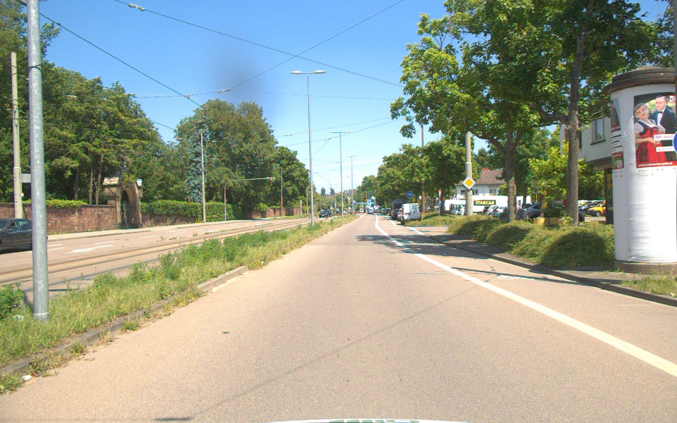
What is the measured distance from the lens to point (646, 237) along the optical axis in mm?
11850

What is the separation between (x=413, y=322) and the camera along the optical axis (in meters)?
7.88

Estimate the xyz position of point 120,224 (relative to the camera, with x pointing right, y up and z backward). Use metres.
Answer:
(-18.57, -1.27, -47.34)

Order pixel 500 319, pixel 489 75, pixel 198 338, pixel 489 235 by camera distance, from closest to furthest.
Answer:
pixel 198 338 → pixel 500 319 → pixel 489 75 → pixel 489 235

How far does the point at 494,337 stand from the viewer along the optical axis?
680 centimetres

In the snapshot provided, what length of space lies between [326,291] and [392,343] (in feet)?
13.5

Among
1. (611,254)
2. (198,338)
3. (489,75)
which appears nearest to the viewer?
(198,338)

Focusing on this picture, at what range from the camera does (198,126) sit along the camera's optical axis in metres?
76.2

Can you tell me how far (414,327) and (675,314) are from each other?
390 cm

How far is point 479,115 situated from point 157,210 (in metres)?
41.1

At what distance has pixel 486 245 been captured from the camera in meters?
20.5

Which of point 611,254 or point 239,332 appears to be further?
point 611,254

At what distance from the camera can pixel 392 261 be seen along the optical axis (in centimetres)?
1650

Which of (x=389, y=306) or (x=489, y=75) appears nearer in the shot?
(x=389, y=306)

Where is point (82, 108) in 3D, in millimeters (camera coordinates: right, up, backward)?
(-21240, 7700, -46288)

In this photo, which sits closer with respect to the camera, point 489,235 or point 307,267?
point 307,267

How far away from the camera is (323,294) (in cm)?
1022

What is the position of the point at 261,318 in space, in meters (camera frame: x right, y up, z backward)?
(-1.17, -1.49, -8.02)

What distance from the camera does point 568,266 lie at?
44.2 ft

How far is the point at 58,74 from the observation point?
47.6 m

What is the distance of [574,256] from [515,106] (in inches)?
251

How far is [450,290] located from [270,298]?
3.43 meters

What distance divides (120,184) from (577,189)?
39858mm
